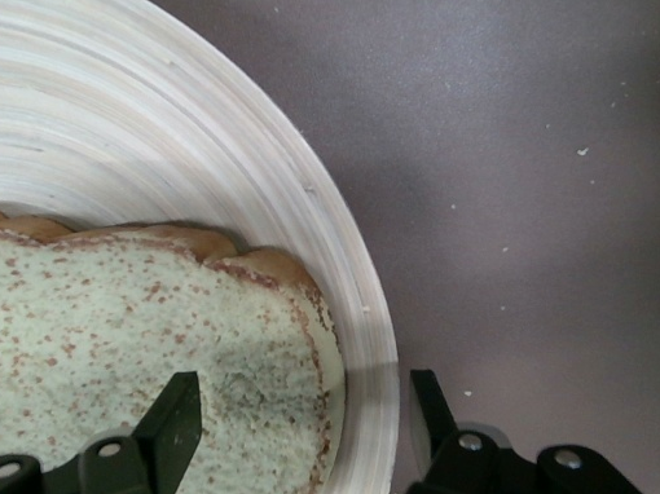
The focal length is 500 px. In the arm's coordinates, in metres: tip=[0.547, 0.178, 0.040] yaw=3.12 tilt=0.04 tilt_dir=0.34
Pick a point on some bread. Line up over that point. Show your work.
Bread: pixel (88, 311)
Going straight down, the gripper lands at: (303, 391)
Offset right in the picture: about -0.072 m
Offset up in the picture: about 0.025 m
Picture right, in the arm's axes = (cos(yaw), sin(yaw)) = (cos(3.12), sin(3.12)) = (-1.000, 0.022)
Picture up, in the arm's axes = (-sin(yaw), cos(yaw)) = (-0.022, -1.000)
Move = offset right * picture right + offset up * picture up = -0.072 * (-1.000, 0.022) + 0.025 * (-0.022, -1.000) = (0.071, -0.027) m
Goal = tip + move = (0.547, 0.178) + (0.071, -0.027) = (0.618, 0.151) m
Length of the move = sqrt(0.071^2 + (-0.027)^2) = 0.076 m
Lined up before moving (within 0.02 m)? 0.076 >= 0.02, so no
